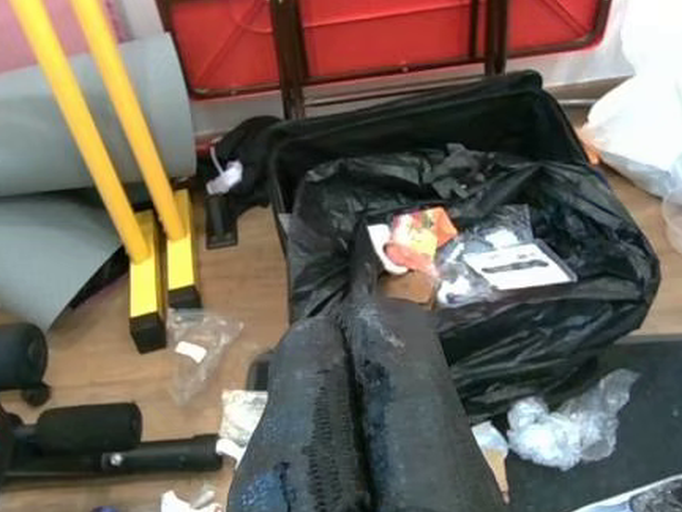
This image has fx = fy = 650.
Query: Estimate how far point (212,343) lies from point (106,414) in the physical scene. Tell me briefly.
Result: Around 32.8 cm, point to point.
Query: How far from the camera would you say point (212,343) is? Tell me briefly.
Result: The camera is 106.7 cm from point (212,343).
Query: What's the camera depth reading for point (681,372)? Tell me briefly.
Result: Roughly 97.2 cm.
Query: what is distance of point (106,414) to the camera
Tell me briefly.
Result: The camera is 74.8 cm from point (106,414).
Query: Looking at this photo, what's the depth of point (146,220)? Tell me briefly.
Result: I'd estimate 123.3 cm.
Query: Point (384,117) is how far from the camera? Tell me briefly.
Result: Estimated at 100.8 cm.
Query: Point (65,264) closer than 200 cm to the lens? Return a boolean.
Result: true
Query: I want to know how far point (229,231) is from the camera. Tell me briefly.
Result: Approximately 128.5 cm.
